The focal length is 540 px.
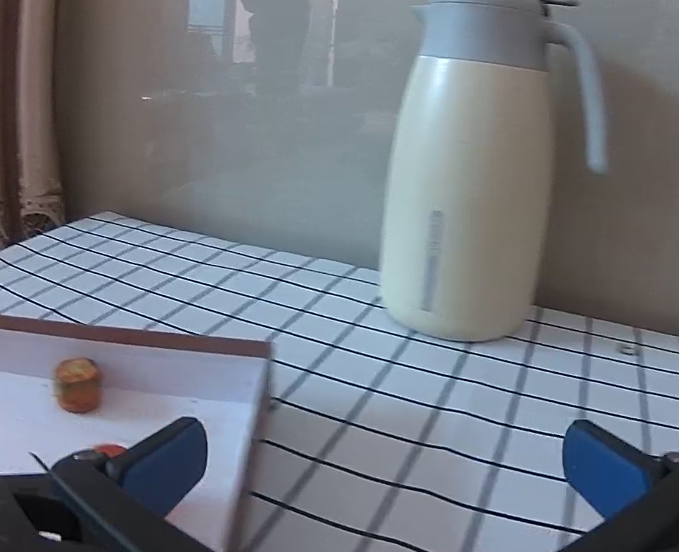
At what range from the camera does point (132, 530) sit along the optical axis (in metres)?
0.066

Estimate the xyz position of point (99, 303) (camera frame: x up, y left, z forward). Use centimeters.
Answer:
(-2.3, 21.8, 46.8)

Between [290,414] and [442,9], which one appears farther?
[442,9]

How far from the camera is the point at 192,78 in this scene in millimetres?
620

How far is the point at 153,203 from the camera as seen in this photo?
0.702m

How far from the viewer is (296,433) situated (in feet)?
1.075

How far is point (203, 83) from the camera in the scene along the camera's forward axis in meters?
0.615

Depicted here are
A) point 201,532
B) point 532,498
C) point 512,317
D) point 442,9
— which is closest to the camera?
point 201,532

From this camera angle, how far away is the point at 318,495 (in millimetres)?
279

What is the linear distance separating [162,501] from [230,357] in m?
0.236

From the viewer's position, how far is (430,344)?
43.1 centimetres

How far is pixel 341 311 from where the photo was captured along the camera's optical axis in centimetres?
47.8

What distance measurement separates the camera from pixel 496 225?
0.396 metres

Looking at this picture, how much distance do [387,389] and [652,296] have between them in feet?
0.949

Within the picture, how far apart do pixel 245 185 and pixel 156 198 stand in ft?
0.486

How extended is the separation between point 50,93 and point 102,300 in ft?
1.269

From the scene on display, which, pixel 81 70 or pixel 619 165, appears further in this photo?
pixel 81 70

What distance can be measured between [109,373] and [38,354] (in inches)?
2.23

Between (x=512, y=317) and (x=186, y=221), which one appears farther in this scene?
(x=186, y=221)

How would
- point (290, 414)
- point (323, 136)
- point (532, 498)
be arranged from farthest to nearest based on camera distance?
point (323, 136), point (290, 414), point (532, 498)

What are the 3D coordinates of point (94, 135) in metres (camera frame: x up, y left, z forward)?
(0.200, 0.352, 0.717)

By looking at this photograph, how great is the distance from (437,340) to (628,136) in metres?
0.255

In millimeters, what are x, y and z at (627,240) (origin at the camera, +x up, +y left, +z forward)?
(35, -268, 468)
